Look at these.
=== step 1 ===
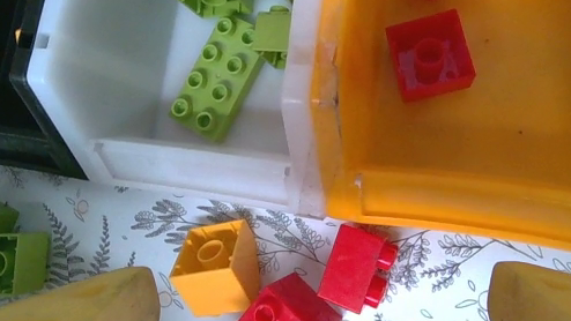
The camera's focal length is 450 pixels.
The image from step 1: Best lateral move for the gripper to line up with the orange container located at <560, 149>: right.
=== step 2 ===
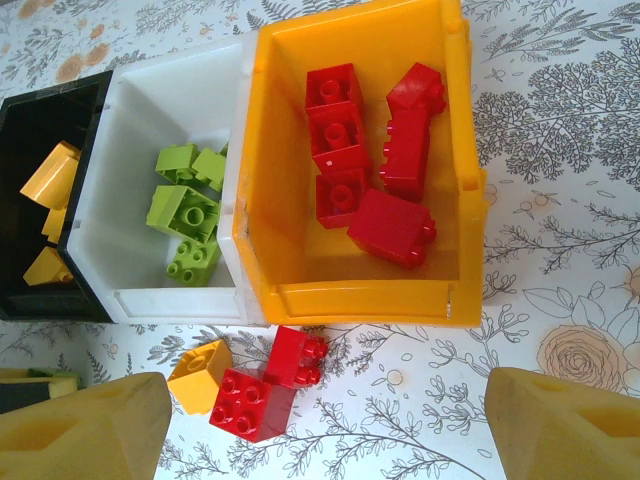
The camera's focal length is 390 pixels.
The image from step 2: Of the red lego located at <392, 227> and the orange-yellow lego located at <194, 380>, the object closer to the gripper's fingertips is the red lego.
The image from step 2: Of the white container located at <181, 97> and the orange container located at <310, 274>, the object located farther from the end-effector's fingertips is the white container.
